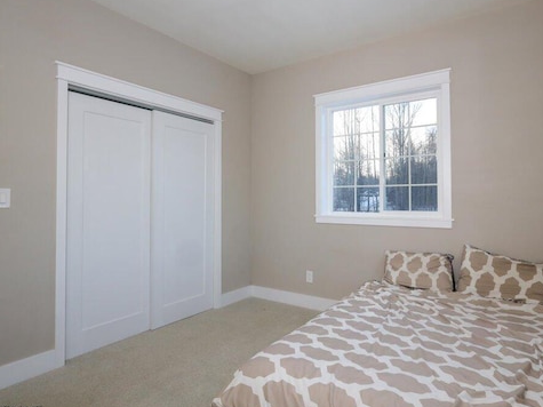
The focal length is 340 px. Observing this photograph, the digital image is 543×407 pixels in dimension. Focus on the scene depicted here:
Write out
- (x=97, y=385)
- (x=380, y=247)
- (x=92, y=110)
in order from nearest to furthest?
(x=97, y=385) < (x=92, y=110) < (x=380, y=247)

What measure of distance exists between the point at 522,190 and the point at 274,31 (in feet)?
8.11

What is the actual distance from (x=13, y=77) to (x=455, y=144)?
132 inches

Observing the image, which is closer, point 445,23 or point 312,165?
point 445,23

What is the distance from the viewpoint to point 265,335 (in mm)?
2975

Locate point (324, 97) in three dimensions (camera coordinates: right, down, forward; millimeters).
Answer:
(563, -1128, 3559)

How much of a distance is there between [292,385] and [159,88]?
107 inches

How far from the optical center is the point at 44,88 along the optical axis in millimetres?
2408

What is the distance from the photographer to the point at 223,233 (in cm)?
385

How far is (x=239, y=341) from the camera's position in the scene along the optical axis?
113 inches

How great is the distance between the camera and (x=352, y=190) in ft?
11.7

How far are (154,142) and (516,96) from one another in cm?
306

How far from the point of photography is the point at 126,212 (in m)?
2.98

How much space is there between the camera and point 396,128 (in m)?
3.26

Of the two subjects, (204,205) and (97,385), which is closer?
(97,385)

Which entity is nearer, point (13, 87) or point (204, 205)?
point (13, 87)

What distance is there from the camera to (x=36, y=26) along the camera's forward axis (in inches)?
92.7

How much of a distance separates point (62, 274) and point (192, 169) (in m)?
1.50

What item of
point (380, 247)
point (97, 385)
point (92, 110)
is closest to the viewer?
point (97, 385)

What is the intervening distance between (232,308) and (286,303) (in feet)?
1.97

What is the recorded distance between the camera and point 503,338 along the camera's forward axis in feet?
6.03

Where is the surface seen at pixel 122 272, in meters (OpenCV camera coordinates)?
(-1.26, 0.58, 2.97)

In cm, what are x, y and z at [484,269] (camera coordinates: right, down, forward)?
(161, 49, 253)
